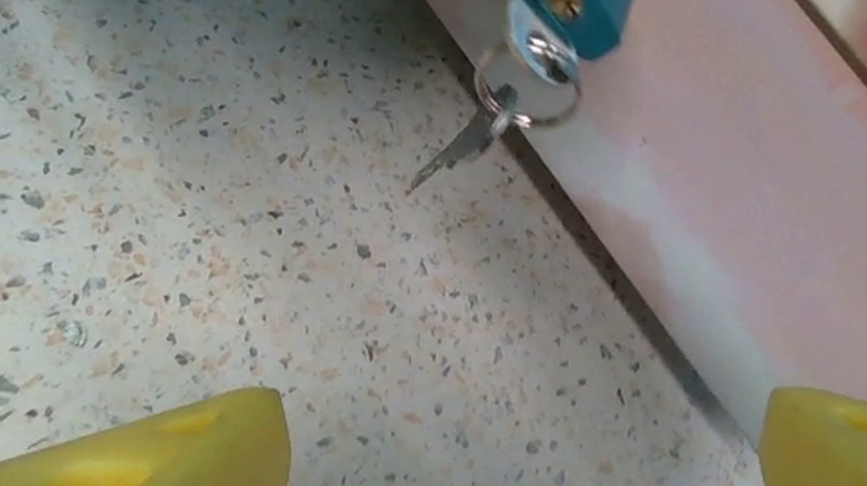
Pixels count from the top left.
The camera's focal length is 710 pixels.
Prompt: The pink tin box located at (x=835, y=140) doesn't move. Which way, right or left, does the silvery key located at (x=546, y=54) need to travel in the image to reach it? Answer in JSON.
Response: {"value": "right"}

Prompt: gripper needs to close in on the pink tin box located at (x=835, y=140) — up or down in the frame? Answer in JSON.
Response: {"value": "up"}

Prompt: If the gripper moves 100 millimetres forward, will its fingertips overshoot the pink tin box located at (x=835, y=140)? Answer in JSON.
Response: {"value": true}

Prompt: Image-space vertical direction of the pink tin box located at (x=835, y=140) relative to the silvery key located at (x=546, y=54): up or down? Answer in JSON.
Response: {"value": "down"}

